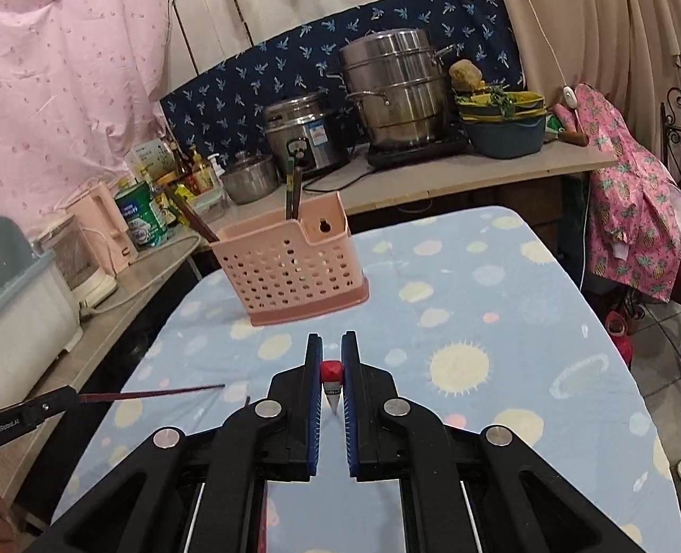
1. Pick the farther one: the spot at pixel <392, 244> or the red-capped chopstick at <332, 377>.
spot at pixel <392, 244>
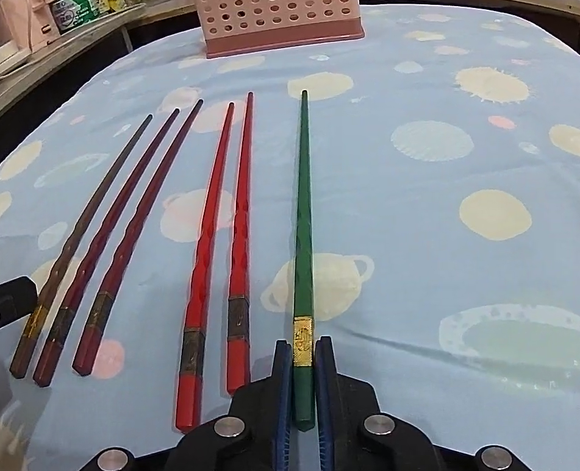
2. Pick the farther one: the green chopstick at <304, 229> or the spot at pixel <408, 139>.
spot at pixel <408, 139>
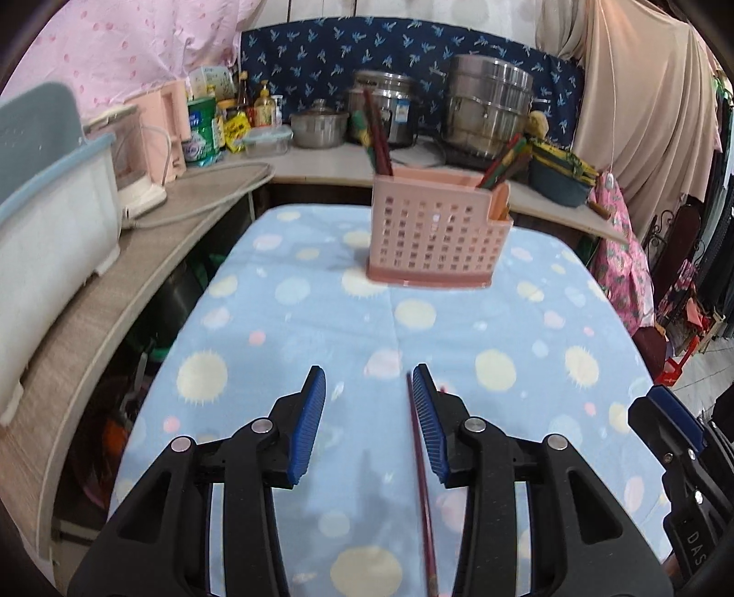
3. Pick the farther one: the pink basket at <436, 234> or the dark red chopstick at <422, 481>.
pink basket
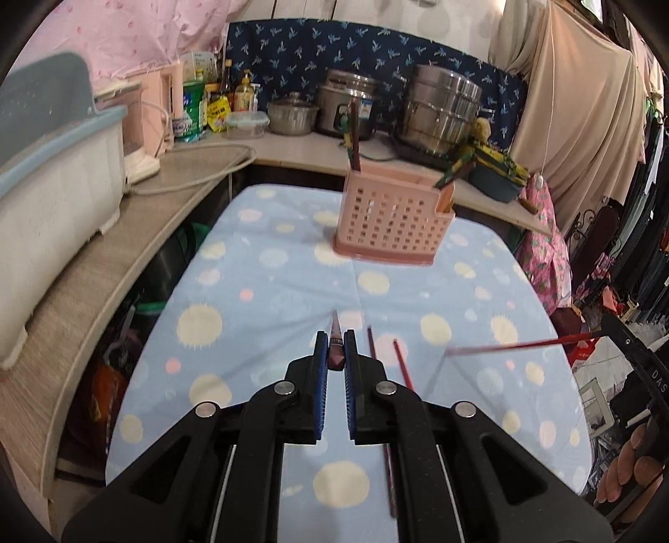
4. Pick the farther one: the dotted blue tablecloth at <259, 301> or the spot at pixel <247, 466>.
dotted blue tablecloth at <259, 301>
